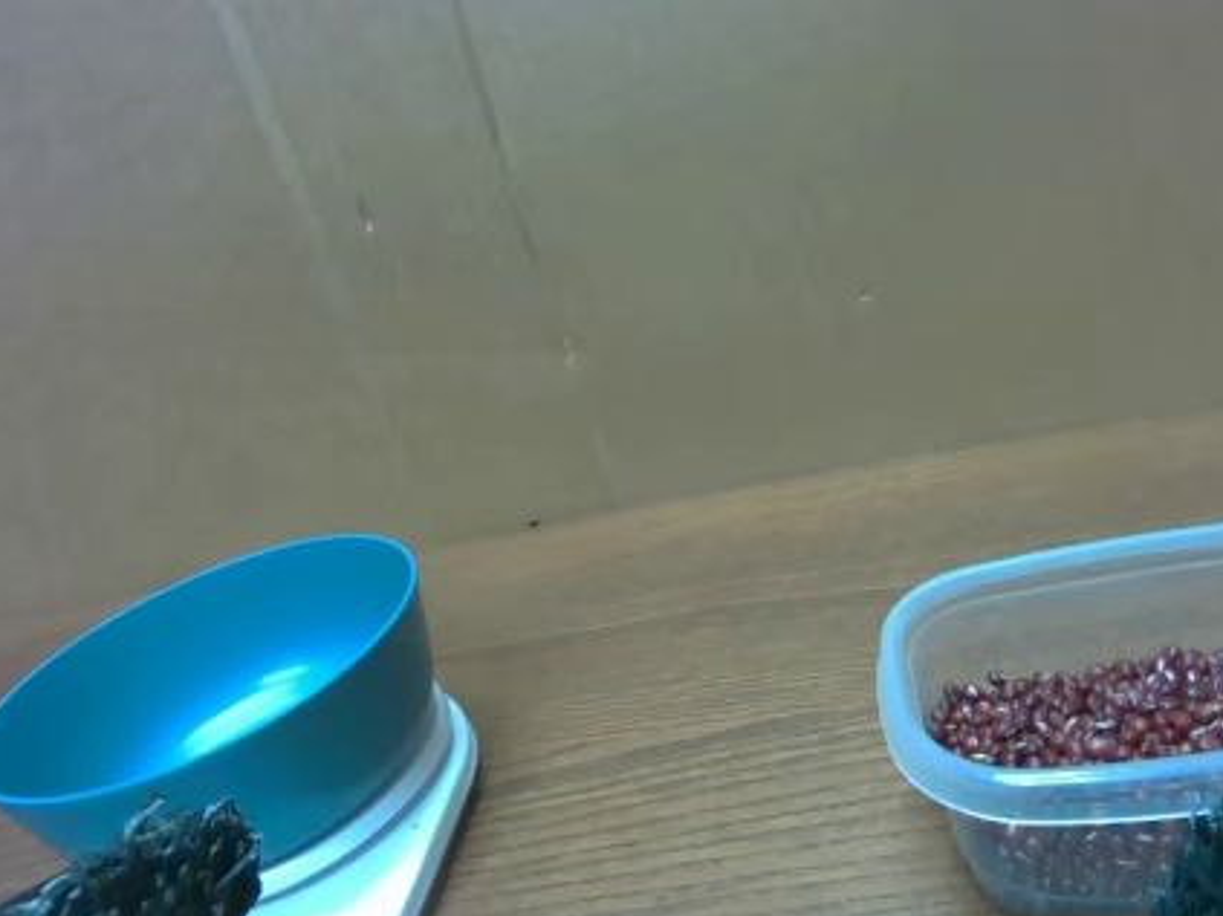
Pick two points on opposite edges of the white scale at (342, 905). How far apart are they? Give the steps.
Physical size: about 5.0 cm
Opposite edges: (303, 852), (428, 906)
Size in pixels = sqrt((428 - 303)^2 + (906 - 852)^2) = 136 px
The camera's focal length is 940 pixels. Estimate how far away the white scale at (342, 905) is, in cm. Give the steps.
Distance from the camera = focal length * physical size / size in pixels = 940 * 5.0 / 136 = 34.6 cm
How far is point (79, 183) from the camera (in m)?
0.58
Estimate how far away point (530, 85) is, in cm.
53.0
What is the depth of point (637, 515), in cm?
63.0
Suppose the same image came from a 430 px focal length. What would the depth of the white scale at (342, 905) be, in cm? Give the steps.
Distance from the camera = focal length * physical size / size in pixels = 430 * 5.0 / 136 = 15.8 cm
